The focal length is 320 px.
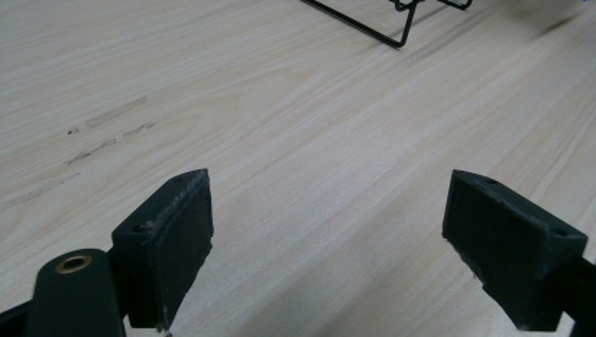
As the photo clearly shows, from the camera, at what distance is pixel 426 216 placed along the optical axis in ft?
0.55

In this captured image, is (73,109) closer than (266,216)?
No

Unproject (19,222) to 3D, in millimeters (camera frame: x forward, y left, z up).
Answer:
(161, 143, -27)

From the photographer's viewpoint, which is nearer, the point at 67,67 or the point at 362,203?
the point at 362,203

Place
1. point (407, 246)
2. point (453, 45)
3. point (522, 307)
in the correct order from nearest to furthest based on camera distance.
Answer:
point (522, 307) → point (407, 246) → point (453, 45)

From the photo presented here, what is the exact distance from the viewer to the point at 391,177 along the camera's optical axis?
18.1 cm

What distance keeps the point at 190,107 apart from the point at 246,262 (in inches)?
4.57

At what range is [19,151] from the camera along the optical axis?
188 millimetres

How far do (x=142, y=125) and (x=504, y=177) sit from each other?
8.85 inches

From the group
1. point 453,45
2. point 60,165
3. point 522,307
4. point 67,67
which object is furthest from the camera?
point 453,45

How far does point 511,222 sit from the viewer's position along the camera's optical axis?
0.07m

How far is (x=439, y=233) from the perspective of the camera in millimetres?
161

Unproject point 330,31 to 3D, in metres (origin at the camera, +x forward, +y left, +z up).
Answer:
(0.271, -0.028, 0.119)

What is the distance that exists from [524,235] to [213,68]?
223 mm

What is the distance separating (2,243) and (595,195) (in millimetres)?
315

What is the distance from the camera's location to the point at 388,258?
15.2cm

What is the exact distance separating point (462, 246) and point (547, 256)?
26mm

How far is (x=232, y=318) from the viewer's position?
0.14m

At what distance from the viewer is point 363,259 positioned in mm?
152

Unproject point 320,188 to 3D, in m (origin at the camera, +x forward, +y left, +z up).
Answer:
(0.176, -0.013, -0.011)

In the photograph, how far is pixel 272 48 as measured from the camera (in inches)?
10.00

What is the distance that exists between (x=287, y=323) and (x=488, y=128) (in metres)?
0.18

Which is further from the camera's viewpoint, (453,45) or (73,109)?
(453,45)
